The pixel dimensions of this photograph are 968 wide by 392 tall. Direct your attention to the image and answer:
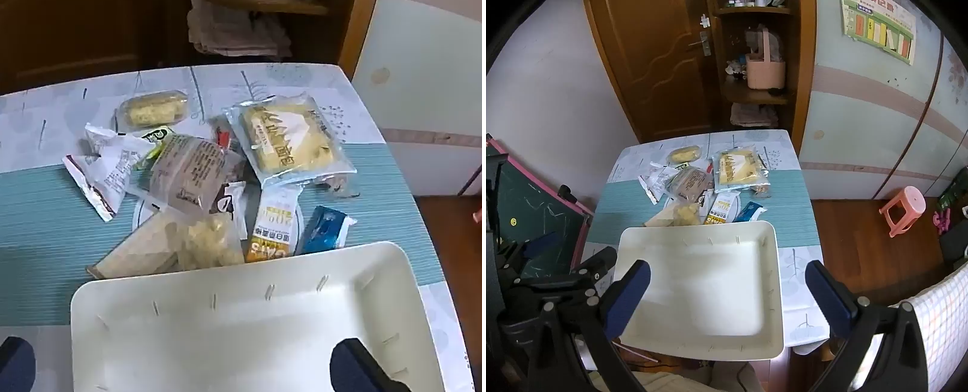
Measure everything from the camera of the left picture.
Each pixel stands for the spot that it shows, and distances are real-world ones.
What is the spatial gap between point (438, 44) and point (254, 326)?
82.8 centimetres

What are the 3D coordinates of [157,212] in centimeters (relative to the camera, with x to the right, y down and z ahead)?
(-9.8, 1.9, 42.7)

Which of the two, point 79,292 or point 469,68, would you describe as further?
point 469,68

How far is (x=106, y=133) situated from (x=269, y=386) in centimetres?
35.3

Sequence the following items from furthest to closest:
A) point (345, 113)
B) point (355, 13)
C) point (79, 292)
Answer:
point (355, 13) → point (345, 113) → point (79, 292)

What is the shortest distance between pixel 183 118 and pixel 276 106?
0.140 meters

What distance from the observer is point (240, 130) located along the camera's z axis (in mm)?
472

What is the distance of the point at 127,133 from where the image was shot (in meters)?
0.511

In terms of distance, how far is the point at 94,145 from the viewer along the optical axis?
41.5 centimetres

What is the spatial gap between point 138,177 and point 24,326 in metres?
0.231

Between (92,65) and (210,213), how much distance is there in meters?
1.238

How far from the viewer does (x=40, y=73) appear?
1340 millimetres

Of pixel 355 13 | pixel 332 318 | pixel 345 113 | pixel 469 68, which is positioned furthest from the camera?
pixel 469 68

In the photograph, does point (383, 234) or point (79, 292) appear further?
point (383, 234)

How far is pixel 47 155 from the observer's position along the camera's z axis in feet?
1.564

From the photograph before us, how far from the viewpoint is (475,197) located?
1.450 metres

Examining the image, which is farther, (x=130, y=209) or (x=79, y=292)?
(x=130, y=209)

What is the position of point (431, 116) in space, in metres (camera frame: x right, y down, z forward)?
(0.582, -0.252, 0.998)

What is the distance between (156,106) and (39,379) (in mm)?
379

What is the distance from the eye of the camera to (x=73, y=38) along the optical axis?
4.113 feet

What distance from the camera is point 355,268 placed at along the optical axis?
38.0 centimetres

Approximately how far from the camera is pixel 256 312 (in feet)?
1.229

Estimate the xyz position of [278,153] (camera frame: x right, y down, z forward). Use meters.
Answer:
(0.045, -0.051, 0.438)
